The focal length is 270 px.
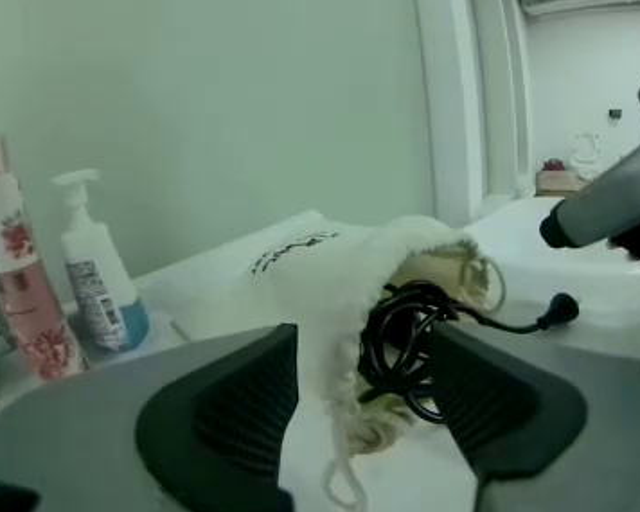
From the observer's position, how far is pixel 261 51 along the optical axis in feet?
1.520

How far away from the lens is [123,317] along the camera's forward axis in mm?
229

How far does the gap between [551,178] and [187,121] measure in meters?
2.900

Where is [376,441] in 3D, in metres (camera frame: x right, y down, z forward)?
(0.029, 0.110, 0.148)

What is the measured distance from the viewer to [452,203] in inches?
42.29

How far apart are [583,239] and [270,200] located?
0.540 meters

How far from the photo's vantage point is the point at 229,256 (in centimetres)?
37.0

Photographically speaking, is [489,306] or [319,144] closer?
[489,306]

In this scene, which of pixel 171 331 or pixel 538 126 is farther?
pixel 538 126

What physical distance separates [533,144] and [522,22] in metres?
1.499

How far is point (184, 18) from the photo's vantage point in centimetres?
35.0

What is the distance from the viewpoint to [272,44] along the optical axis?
0.472 meters

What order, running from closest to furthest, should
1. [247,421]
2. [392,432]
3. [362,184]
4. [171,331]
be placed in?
1. [247,421]
2. [392,432]
3. [171,331]
4. [362,184]

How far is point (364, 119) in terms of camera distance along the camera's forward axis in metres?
0.709

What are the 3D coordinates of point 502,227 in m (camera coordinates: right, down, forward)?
(0.631, -0.078, 0.813)

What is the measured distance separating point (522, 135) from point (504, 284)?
268.4 cm

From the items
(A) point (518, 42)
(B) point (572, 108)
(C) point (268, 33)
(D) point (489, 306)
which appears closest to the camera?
(D) point (489, 306)

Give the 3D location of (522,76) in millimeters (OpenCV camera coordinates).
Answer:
(1864, -1615, 1713)

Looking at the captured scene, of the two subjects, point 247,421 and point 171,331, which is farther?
point 171,331

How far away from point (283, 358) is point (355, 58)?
0.809 meters

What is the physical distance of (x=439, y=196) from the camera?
1091 millimetres

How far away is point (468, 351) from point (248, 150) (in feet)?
1.738

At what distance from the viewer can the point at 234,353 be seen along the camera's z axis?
7.4 cm
